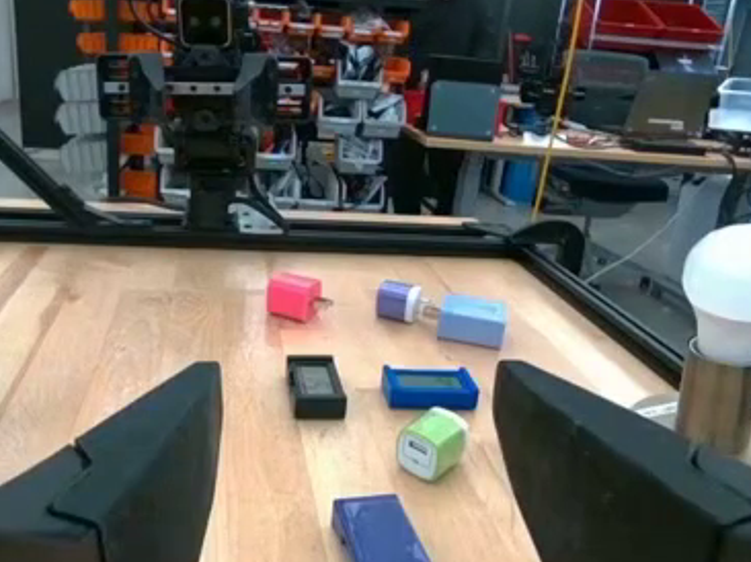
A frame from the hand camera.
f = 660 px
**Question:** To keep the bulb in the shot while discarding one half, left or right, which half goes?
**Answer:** left

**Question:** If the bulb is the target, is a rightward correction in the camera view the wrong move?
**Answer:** no

